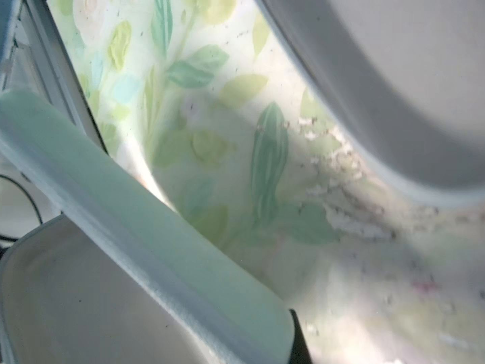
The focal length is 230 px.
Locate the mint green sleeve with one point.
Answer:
(145,231)

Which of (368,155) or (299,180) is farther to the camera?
(299,180)

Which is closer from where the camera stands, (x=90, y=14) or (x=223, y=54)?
(x=223, y=54)

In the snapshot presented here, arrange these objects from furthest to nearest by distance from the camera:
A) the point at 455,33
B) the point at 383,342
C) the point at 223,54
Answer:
the point at 223,54
the point at 383,342
the point at 455,33

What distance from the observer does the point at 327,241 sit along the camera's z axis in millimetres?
109

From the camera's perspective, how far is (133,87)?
0.664ft

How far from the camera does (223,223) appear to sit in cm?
15.1

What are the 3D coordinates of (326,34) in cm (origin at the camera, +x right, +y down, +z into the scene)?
(3.9, -6.4, 10.3)

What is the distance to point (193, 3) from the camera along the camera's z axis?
0.155m

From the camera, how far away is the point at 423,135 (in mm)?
81

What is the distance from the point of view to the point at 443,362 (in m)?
0.082

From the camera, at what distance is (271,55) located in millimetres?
122

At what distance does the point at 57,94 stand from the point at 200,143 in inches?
8.99

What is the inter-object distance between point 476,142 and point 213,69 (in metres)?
0.137

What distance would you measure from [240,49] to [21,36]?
35.0 cm

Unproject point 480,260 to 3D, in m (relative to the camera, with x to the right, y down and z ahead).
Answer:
(0.090, 0.028, 0.073)

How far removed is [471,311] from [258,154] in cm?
11.5

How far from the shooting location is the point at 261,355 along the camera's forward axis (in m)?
0.067
